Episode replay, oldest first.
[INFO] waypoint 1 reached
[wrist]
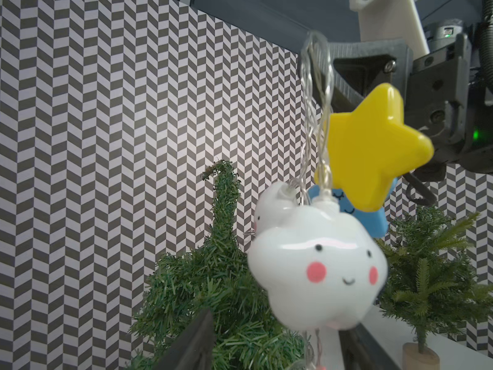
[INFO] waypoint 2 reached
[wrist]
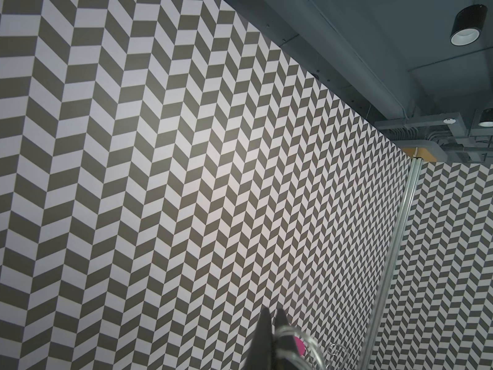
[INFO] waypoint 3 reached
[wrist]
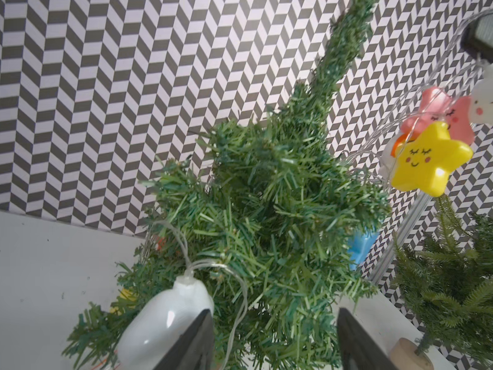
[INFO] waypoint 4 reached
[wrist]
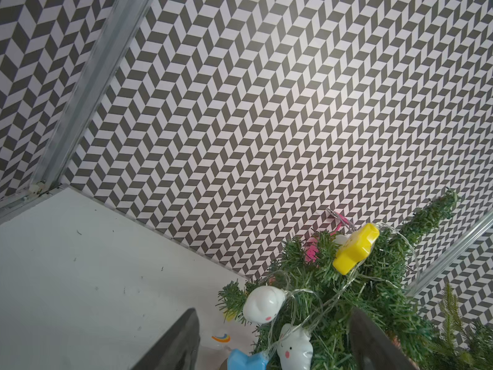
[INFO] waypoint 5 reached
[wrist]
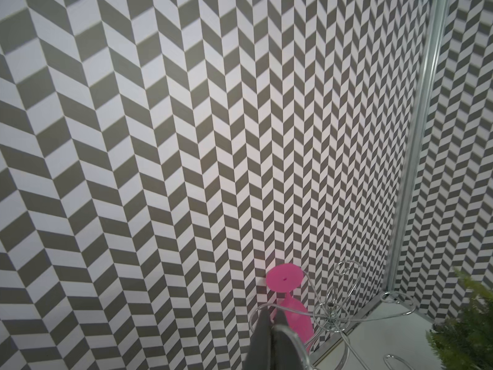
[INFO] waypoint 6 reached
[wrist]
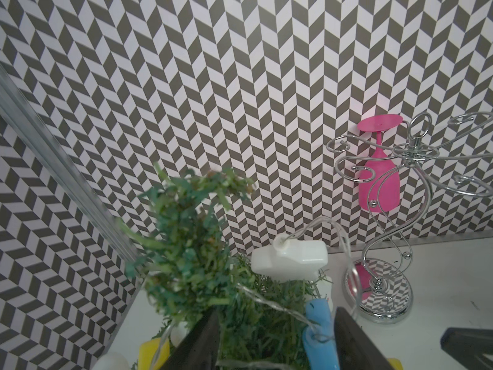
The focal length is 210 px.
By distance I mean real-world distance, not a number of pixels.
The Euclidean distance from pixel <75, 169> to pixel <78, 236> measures 150 mm.
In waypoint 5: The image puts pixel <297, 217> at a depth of 425 mm.
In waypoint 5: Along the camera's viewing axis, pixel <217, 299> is 363 mm out.
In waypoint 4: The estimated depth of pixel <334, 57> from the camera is 472 mm.
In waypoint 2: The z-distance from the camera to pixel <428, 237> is 733 mm.
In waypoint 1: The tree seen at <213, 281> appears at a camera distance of 234 mm.
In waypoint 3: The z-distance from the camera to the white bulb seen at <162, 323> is 96 mm.
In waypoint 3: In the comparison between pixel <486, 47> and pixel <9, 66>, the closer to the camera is pixel <486, 47>.
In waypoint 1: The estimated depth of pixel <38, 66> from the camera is 462 mm.
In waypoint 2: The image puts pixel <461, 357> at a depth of 617 mm.
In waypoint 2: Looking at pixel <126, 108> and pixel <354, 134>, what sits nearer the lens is pixel <126, 108>.
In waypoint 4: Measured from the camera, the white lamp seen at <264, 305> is 187 mm away.
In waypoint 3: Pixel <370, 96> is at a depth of 576 mm.
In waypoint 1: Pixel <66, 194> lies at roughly 469 mm from the camera.
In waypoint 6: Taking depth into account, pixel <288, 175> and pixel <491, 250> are 524 mm apart.
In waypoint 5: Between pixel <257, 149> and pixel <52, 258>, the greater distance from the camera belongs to pixel <257, 149>.
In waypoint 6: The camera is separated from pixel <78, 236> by 507 mm.
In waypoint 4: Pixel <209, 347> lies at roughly 407 mm from the camera.
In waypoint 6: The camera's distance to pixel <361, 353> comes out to 61 mm.
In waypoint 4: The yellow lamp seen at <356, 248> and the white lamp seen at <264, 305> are 101 mm apart.
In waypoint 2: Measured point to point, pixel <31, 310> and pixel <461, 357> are 1093 mm apart.
